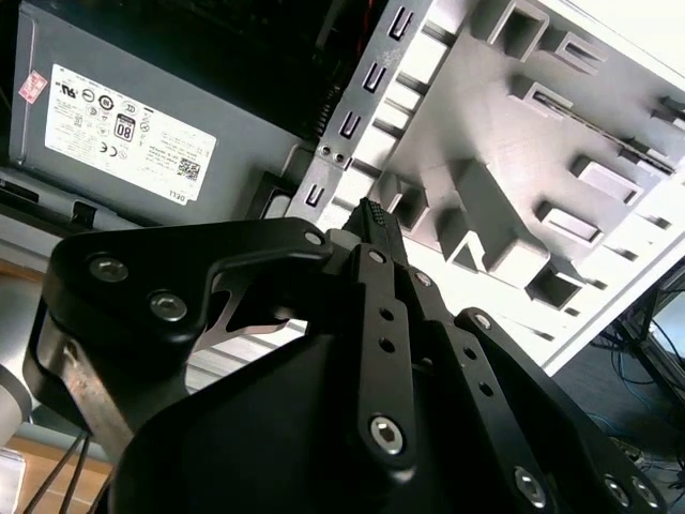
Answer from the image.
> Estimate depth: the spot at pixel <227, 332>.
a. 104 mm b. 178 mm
a
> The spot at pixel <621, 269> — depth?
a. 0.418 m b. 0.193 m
a
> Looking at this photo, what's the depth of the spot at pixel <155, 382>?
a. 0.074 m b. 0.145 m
a
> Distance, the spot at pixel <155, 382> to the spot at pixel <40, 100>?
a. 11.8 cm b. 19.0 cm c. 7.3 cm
b
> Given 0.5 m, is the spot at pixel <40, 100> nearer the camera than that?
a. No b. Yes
b
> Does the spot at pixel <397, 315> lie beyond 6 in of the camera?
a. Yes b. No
b
